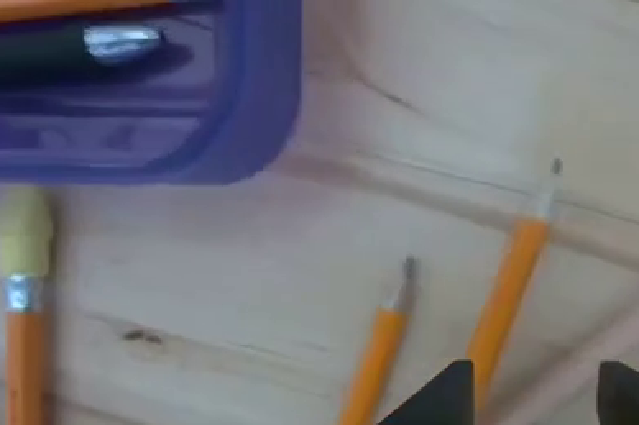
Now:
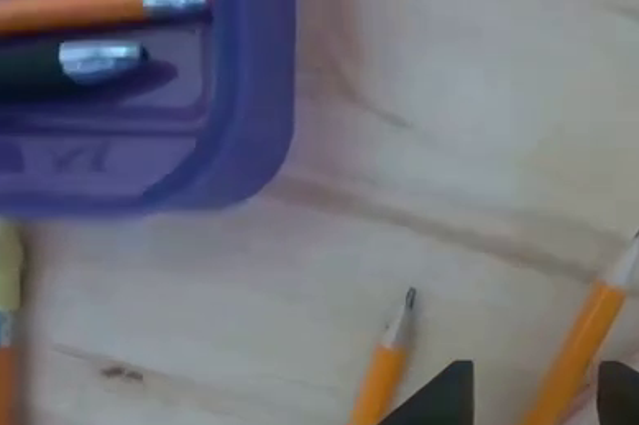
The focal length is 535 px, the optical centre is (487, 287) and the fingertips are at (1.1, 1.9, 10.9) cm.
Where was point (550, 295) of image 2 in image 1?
[539, 263]
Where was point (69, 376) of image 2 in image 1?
[95, 339]
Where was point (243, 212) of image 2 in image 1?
[253, 186]
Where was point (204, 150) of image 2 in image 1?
[210, 127]
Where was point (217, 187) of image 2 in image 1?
[225, 162]
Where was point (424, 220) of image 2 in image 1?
[426, 194]
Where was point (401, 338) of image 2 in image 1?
[402, 303]
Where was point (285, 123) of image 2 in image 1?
[290, 103]
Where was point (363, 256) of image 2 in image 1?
[365, 228]
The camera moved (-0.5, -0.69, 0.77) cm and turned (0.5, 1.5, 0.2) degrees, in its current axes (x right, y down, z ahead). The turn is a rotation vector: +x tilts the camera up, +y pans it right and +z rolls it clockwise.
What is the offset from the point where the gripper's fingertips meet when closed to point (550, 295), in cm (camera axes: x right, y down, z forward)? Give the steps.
Same point in image 1: (539, 263)
Lens distortion: small
Without the rotation = (539, 263) rotated by (-0.5, -1.5, -0.2) degrees = (525, 268)
Parallax in y = 268 - 295 = -27 px
Pixels from centre = 268 - 287 = -19 px
Depth = (focal length × move down - pixels from centre × move ahead) / parallax = (535 × (-0.69) - (-19) × 0.77) / (-27) = (-369.15 - (-14.63)) / (-27) = -354.52 / (-27) = 13.1 cm
Right of the camera = (x - centre x) × depth / focal length = (550 - 487) × 13.1 / 535 = 1.5 cm
Down from the camera = (y - centre y) × depth / focal length = (295 - 287) × 13.1 / 535 = 0.2 cm
Offset = (right, down, depth) - fingertips = (1.5, 0.2, 13.1) - (1.1, 1.9, 10.9) = (0.4, -1.7, 2.2) cm
Between the fingers? no
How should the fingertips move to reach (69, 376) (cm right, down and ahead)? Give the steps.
Same point in image 1: (95, 339)
Lens distortion: small
Without the rotation = (95, 339) rotated by (-0.5, -1.5, -0.2) degrees = (73, 346)
Parallax in y = 346 - 376 = -30 px
Pixels from centre = 346 - 287 = 59 px
Depth = (focal length × move down - pixels from centre × move ahead) / parallax = (535 × (-0.69) - 59 × 0.77) / (-30) = (-369.15 - 45.43) / (-30) = -414.58 / (-30) = 13.8 cm
Right of the camera = (x - centre x) × depth / focal length = (69 - 487) × 13.8 / 535 = -10.8 cm
Down from the camera = (y - centre y) × depth / focal length = (376 - 287) × 13.8 / 535 = 2.3 cm
Offset = (right, down, depth) - fingertips = (-10.8, 2.3, 13.8) - (1.1, 1.9, 10.9) = (-11.9, 0.4, 2.9) cm
Between the fingers? no
